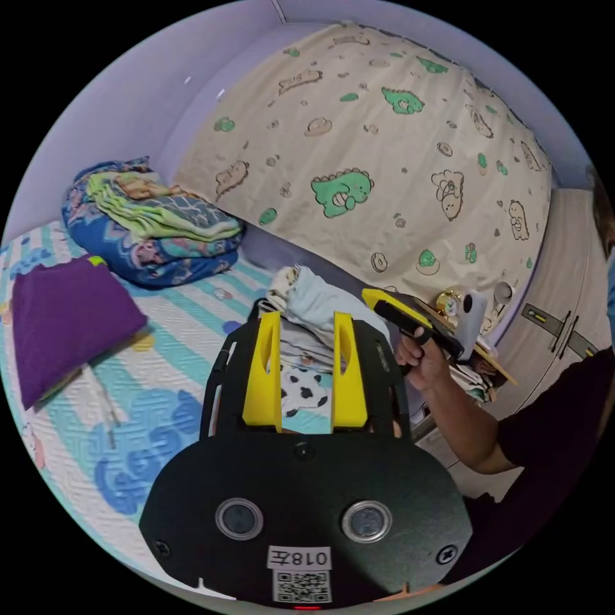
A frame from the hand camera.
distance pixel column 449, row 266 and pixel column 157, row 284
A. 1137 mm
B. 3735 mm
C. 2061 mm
A
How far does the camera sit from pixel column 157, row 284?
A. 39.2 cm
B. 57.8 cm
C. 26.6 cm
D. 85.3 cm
A
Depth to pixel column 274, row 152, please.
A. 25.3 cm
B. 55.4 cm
B
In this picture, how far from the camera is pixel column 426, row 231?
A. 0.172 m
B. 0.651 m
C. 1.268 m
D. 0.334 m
B
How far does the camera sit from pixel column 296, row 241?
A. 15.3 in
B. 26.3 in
B
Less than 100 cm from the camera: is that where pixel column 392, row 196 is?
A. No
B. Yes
B
